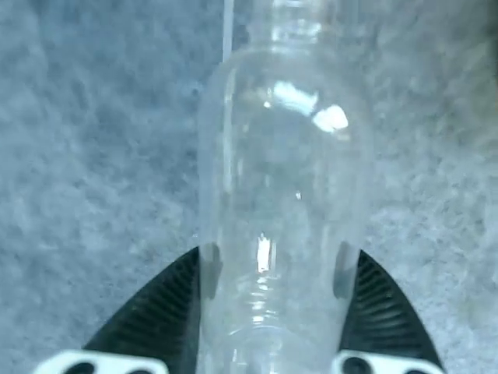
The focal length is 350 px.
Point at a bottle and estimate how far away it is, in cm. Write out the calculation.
Location: (284, 121)
Edges: (200, 187), (368, 187)
Size in pixels = 368 - 200 = 168 px
Physical size: about 7.1 cm
Depth = focal length * physical size / size in pixels = 350 * 7.1 / 168 = 14.8 cm
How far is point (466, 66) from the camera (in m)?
0.14
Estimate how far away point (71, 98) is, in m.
0.13
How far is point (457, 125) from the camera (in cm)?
14.3
